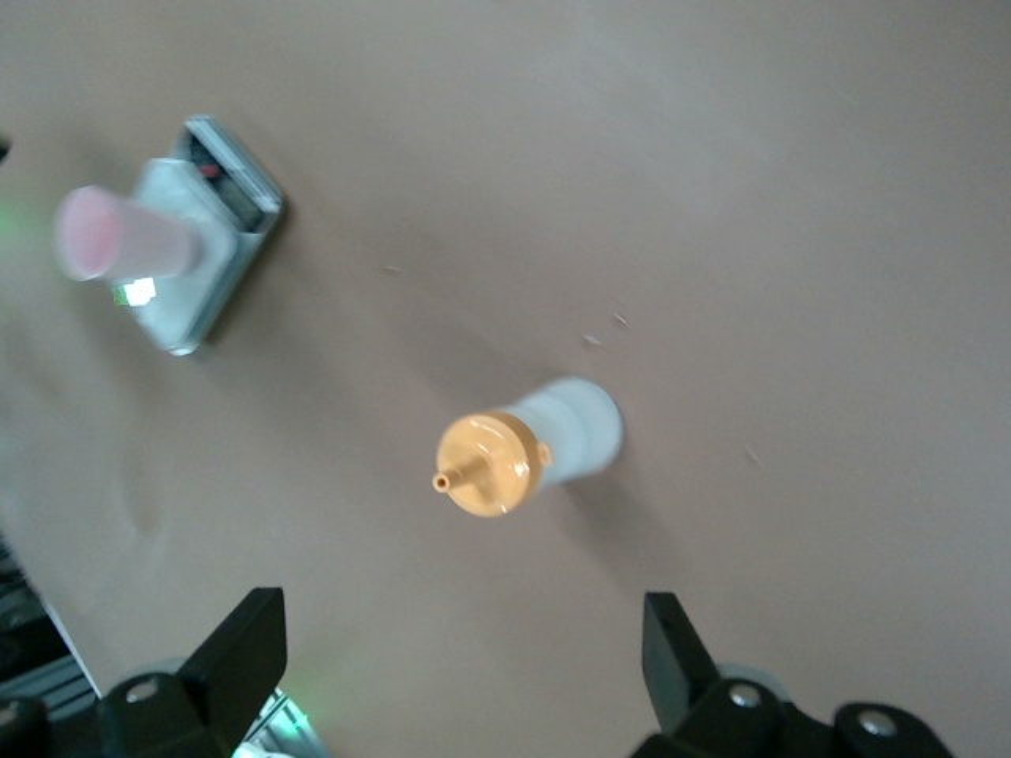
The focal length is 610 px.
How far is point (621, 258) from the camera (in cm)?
43.7
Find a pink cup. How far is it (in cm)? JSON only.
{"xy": [111, 237], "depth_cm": 50.3}
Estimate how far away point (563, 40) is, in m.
0.45
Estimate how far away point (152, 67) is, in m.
0.65
